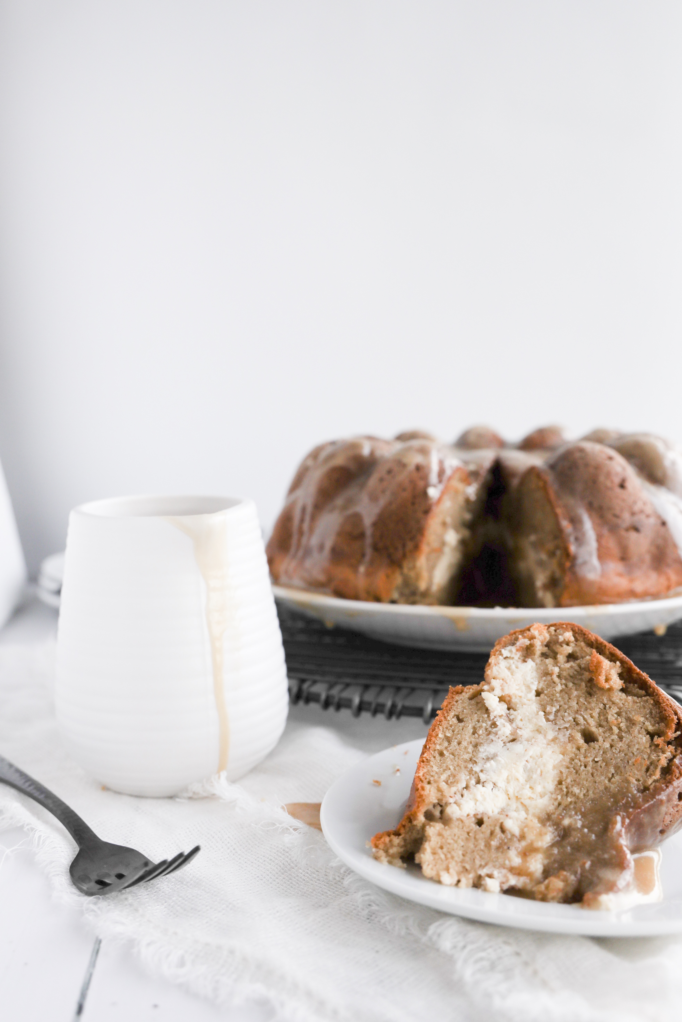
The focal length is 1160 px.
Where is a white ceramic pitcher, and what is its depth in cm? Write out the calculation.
Pixel: (168, 642)
Edges: (164, 497), (172, 793)
Apparent size = sqrt((172 - 164)^2 + (793 - 497)^2) = 296 px
True size: about 10.8 cm
Distance = focal length * true size / apparent size = 1160 * 10.8 / 296 = 42.3 cm
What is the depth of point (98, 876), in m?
0.381
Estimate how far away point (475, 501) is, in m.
0.596
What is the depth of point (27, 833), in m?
0.414
